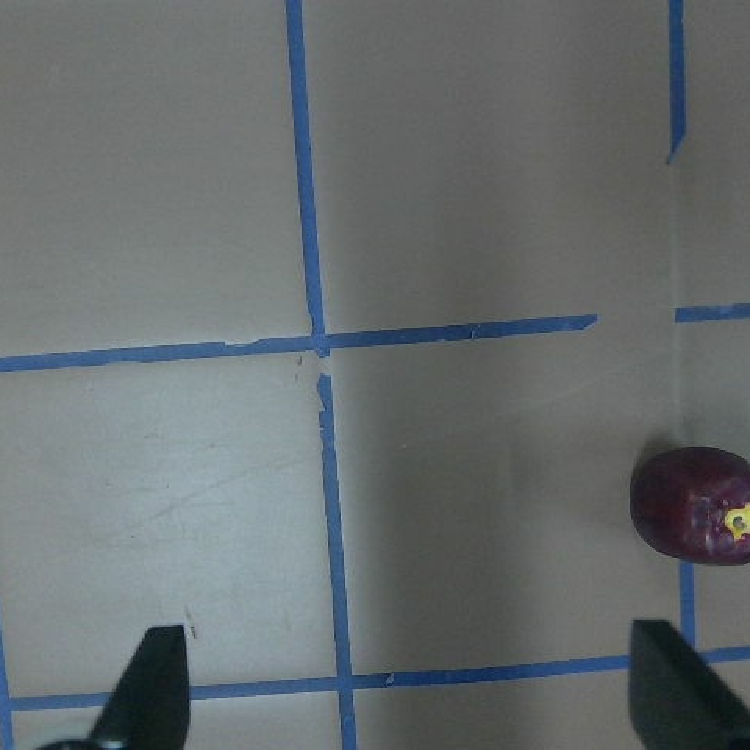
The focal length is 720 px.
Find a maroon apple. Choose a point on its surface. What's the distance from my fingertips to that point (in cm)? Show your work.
Where the fingertips would meet: at (403, 637), depth ≈ 16.0 cm
Maroon apple: at (699, 503), depth ≈ 43.0 cm
Ahead = object depth − fingertip depth = 43.0 − 16.0 = 27.0 cm
Right of the fingertips ≈ 19.6 cm
Down from the fingertips ≈ 1.9 cm
Total distance = √(ahead² + right² + down²) = √(27.0² + 19.6² + 1.9²) = 33.4 cm
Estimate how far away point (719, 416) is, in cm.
48.9
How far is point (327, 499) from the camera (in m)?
0.49
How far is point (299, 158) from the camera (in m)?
0.47
